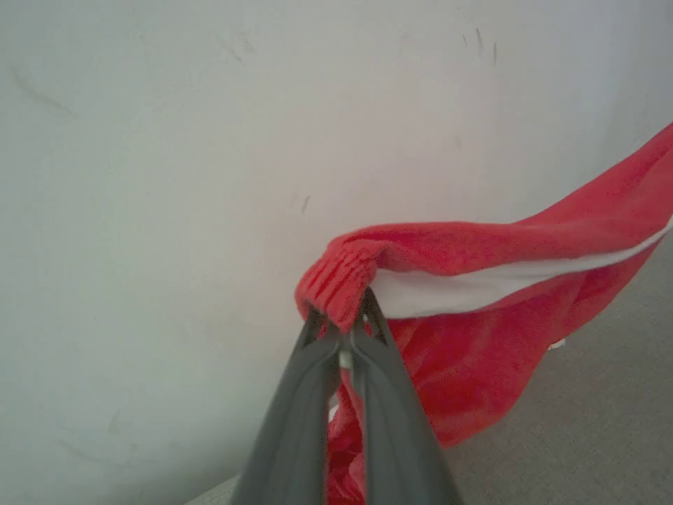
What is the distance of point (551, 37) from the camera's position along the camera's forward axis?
27.9 cm

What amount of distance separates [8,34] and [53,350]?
0.196 m

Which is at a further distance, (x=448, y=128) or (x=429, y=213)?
(x=429, y=213)

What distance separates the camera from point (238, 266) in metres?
0.271

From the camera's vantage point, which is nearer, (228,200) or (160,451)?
(228,200)

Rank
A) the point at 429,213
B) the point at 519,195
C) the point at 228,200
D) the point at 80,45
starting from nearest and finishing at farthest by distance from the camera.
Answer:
the point at 80,45, the point at 228,200, the point at 429,213, the point at 519,195

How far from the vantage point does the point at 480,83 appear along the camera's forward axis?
0.275 metres

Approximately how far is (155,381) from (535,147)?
41.9 centimetres

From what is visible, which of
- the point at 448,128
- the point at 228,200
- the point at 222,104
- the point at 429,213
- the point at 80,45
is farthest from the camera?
the point at 429,213

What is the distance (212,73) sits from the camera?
20.2cm

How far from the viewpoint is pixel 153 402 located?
0.303m

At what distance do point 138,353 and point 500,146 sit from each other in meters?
0.361

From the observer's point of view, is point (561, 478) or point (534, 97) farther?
point (534, 97)

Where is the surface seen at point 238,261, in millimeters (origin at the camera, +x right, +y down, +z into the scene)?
(-76, 7, 269)

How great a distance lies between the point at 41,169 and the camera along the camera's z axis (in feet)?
0.630

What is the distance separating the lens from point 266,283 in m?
0.290

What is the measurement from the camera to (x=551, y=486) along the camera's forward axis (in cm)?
17.9

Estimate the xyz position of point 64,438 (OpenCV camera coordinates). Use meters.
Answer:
(-0.230, 0.157, 0.286)

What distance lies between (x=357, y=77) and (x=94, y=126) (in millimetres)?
159

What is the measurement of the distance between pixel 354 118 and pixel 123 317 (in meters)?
0.220

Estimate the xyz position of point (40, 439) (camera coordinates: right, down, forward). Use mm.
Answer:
(-242, 152, 275)

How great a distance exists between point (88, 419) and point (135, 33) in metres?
0.292

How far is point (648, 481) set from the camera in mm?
169
